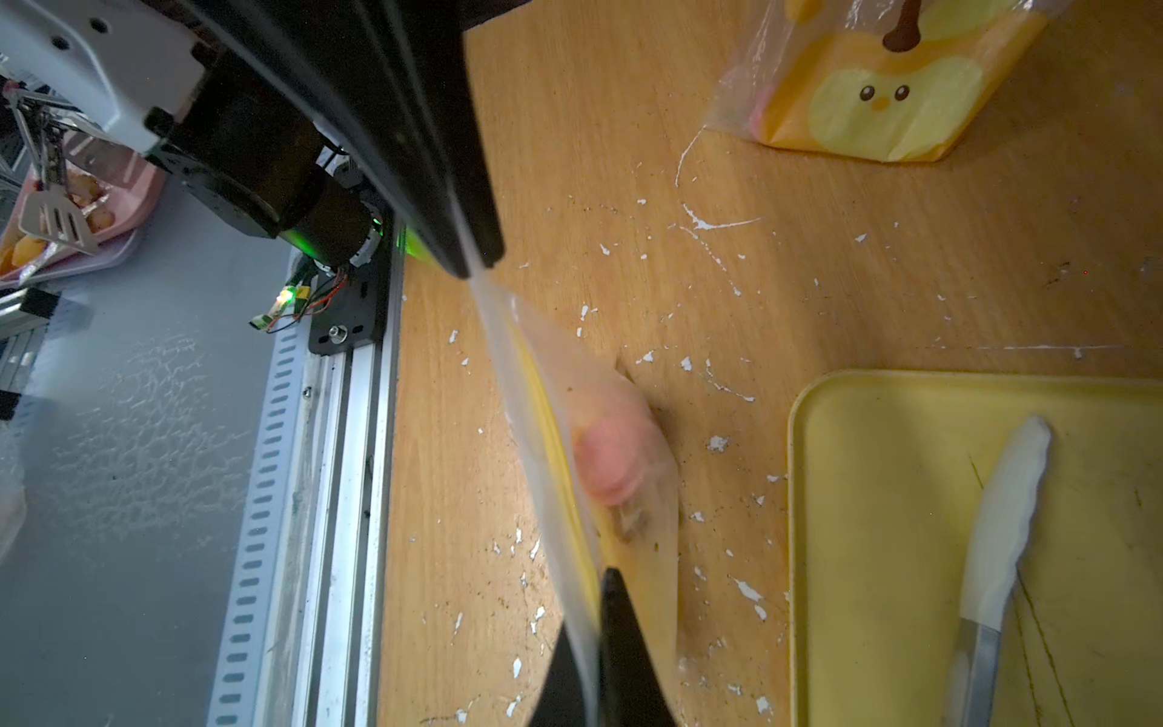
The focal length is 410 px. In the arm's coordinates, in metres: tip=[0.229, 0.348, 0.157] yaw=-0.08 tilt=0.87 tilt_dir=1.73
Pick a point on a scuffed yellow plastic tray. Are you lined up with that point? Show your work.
Scuffed yellow plastic tray: at (894, 437)
Spot straight below the gripper: (658, 558)
Error right in the image ≈ 0.124 m
Error up in the image ≈ 0.057 m
Image right, in the arm's axes = (cos(yaw), sin(yaw)) = (cos(-0.08), sin(-0.08)) = (0.997, -0.080)
Image up, in the arm's axes = (-sin(yaw), cos(yaw)) = (0.080, 0.997)
Move = error right × image right + error up × image up = 0.124 × (0.997, -0.080) + 0.057 × (0.080, 0.997) = (0.128, 0.047) m
Target = tip + move = (0.229, 0.348) + (0.128, 0.047) = (0.357, 0.395) m
Distance to move = √(0.128² + 0.047²) = 0.136 m
Lined up (within 0.02 m)? 0.136 ≥ 0.02, so no
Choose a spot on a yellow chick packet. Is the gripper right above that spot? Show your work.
Yellow chick packet: at (870, 79)
Spot straight below the gripper: (658, 558)
Error right in the image ≈ 0.142 m
Error up in the image ≈ 0.249 m
Image right, in the arm's axes = (cos(yaw), sin(yaw)) = (cos(-0.08), sin(-0.08)) = (0.997, -0.080)
Image up, in the arm's axes = (-sin(yaw), cos(yaw)) = (0.080, 0.997)
Move = error right × image right + error up × image up = 0.142 × (0.997, -0.080) + 0.249 × (0.080, 0.997) = (0.161, 0.237) m
Target = tip + move = (0.229, 0.348) + (0.161, 0.237) = (0.390, 0.585) m
Distance to move = √(0.161² + 0.237²) = 0.287 m
Lined up (within 0.02 m)? 0.287 ≥ 0.02, so no
